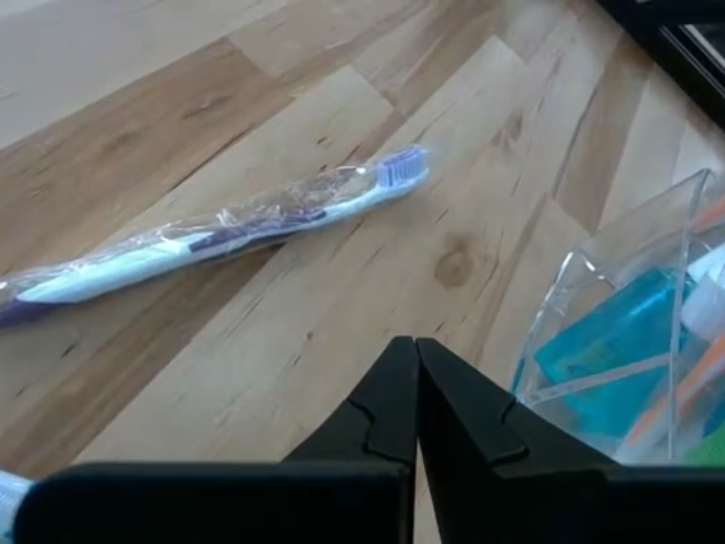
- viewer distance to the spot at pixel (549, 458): 2 inches.
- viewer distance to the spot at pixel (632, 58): 19 inches.
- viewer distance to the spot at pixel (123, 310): 6 inches.
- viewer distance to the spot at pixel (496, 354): 9 inches.
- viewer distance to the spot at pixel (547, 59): 15 inches.
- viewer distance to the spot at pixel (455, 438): 3 inches.
